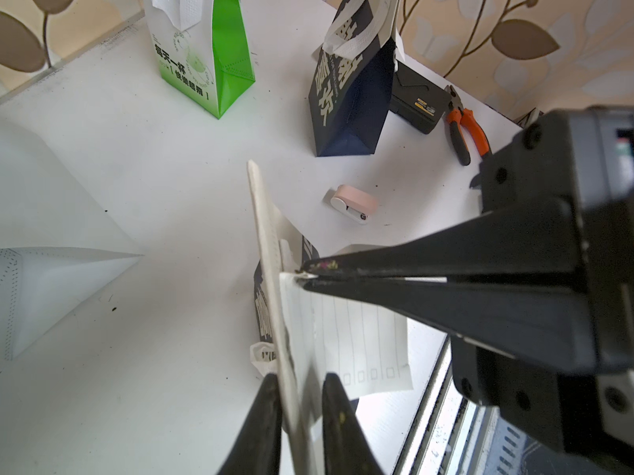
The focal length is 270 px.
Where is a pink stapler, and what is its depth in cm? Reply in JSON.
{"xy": [353, 203], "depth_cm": 37.5}
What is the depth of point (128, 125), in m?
0.402
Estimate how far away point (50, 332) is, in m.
0.300
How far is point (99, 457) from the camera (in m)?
0.269
